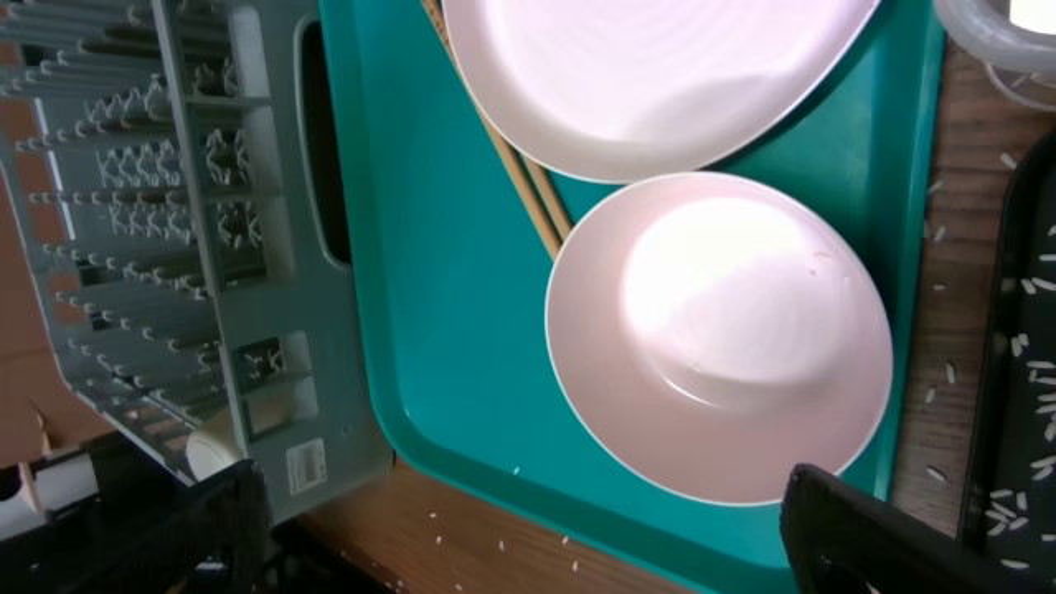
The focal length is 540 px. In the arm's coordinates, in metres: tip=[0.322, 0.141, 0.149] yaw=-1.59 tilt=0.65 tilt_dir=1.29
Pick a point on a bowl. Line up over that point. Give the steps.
Bowl: pixel (720, 332)
Spot straight below the gripper: (751, 301)
Error right in the image ~ -0.011 m
Error up in the image ~ -0.015 m
Image right, in the arm's axes = (cos(yaw), sin(yaw)) = (cos(-1.59), sin(-1.59)) = (-0.019, -1.000)
Image up, in the arm's axes = (-sin(yaw), cos(yaw)) = (1.000, -0.019)
Move = error right * image right + error up * image up = -0.011 * (-0.019, -1.000) + (-0.015) * (1.000, -0.019) = (-0.015, 0.011) m
Goal = tip + move = (0.322, 0.141) + (-0.015, 0.011) = (0.307, 0.152) m
Distance to move = sqrt((-0.015)**2 + 0.011**2) = 0.019 m
Lined up to begin with (within 0.02 m)? 0.019 < 0.02, so yes
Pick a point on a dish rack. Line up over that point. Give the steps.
Dish rack: pixel (177, 89)
Spot straight below the gripper: (751, 301)
Error right in the image ~ -0.269 m
Error up in the image ~ 0.086 m
Image right, in the arm's axes = (cos(yaw), sin(yaw)) = (cos(-1.59), sin(-1.59)) = (-0.019, -1.000)
Image up, in the arm's axes = (-sin(yaw), cos(yaw)) = (1.000, -0.019)
Move = error right * image right + error up * image up = -0.269 * (-0.019, -1.000) + 0.086 * (1.000, -0.019) = (0.091, 0.267) m
Goal = tip + move = (0.322, 0.141) + (0.091, 0.267) = (0.413, 0.408) m
Distance to move = sqrt(0.091**2 + 0.267**2) = 0.282 m
Lined up to begin with (within 0.02 m)? 0.282 >= 0.02, so no
